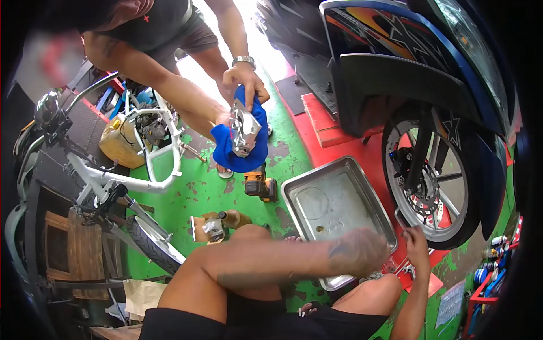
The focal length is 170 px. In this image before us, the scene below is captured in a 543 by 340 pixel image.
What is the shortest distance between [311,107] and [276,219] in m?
0.546

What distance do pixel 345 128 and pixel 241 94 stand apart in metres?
0.346

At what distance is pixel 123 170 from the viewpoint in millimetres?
1330

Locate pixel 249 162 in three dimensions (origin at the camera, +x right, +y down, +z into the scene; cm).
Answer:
(-3.5, -2.6, 40.9)

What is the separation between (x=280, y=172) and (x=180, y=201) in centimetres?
68.4

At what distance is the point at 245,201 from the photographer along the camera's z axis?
3.027ft

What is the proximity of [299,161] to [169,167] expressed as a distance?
3.230ft

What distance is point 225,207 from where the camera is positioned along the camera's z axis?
37.10 inches

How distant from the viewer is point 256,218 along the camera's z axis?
873 mm

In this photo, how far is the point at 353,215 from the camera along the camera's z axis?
60.6 centimetres

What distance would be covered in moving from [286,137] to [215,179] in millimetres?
493

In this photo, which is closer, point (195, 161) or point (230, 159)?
point (230, 159)

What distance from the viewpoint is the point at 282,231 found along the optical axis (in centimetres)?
80.4

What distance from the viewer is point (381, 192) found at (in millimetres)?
592

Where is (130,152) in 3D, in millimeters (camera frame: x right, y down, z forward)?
(-1051, -164, 1068)

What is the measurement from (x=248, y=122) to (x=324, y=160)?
19.84 inches

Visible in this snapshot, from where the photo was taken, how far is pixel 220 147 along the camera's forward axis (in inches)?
14.45

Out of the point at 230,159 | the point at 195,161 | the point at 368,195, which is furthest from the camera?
the point at 195,161

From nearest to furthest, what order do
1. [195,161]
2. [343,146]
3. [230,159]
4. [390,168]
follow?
[230,159]
[390,168]
[343,146]
[195,161]

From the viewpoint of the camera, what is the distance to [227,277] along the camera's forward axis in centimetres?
20.8

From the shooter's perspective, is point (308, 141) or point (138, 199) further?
point (138, 199)

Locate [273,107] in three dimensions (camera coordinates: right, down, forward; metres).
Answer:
(0.067, -0.455, 1.138)

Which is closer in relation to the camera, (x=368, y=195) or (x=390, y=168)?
(x=390, y=168)
